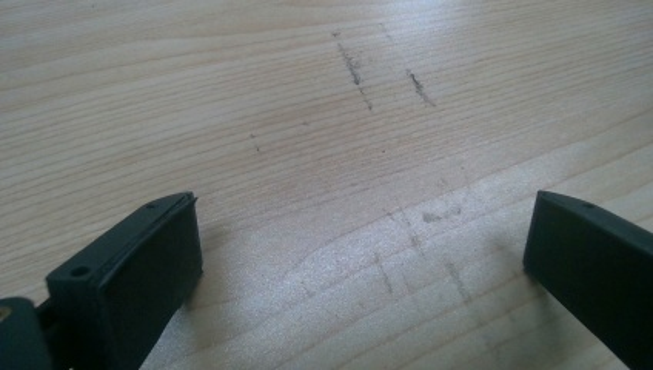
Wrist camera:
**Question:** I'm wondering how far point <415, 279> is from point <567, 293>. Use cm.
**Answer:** About 3.5 cm.

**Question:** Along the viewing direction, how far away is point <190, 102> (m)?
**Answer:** About 0.123 m.

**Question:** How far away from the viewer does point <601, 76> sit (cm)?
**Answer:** About 12.7 cm.

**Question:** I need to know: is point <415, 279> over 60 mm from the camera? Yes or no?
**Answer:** Yes.

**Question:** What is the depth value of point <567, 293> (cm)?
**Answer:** About 7.4 cm.

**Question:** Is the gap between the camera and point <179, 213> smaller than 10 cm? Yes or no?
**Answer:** Yes.

